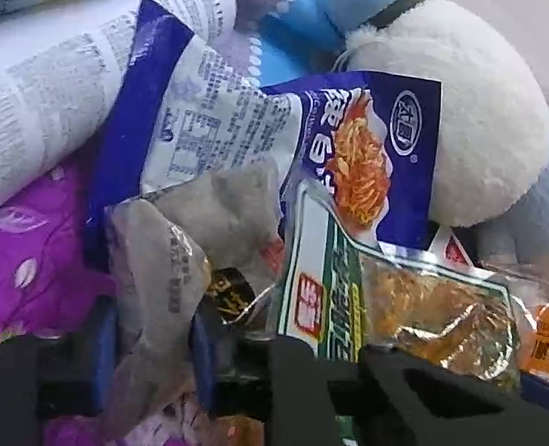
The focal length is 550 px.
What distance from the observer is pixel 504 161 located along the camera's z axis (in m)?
0.289

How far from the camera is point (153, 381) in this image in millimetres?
139

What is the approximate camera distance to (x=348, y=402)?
0.332 ft

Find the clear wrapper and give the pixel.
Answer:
[164, 287]

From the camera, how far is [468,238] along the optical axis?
1.140 ft

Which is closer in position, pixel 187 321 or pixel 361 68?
pixel 187 321

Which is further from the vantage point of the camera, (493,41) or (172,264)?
(493,41)

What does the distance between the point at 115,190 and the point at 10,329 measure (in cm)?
6.5

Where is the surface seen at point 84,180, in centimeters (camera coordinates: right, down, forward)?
(-7.2, -1.6, 20.3)

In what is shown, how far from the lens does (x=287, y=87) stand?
0.796ft

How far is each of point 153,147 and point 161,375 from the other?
93 mm

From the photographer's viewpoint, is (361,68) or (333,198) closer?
(333,198)

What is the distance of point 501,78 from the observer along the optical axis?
0.943 feet

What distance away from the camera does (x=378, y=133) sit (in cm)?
28.1

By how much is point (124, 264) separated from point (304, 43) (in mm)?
242

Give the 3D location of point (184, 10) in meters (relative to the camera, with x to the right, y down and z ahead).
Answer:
(-0.037, -0.092, 0.227)

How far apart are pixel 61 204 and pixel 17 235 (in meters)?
0.023

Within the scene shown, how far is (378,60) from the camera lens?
0.964ft
